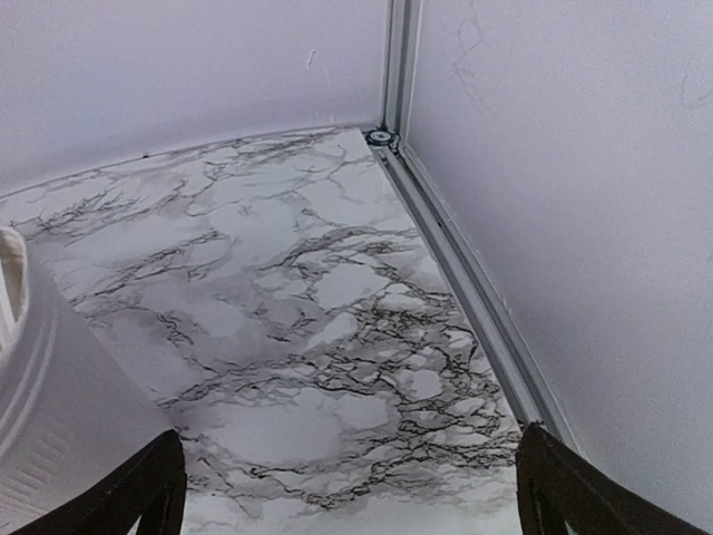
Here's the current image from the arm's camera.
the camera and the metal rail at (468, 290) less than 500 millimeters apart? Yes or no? Yes.
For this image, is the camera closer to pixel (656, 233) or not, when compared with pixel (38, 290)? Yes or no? No.
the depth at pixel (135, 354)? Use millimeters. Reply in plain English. It's about 246 millimeters away.
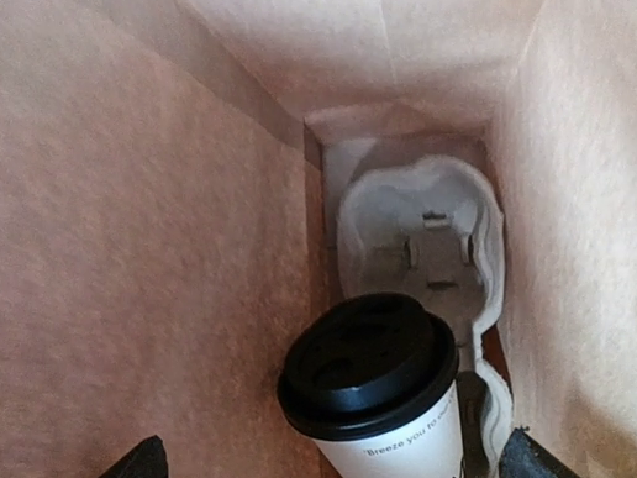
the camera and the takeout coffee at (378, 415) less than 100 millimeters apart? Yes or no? No.
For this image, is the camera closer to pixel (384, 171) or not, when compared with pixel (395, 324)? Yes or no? No.
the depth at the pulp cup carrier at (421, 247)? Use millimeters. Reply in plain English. It's about 256 millimeters away.
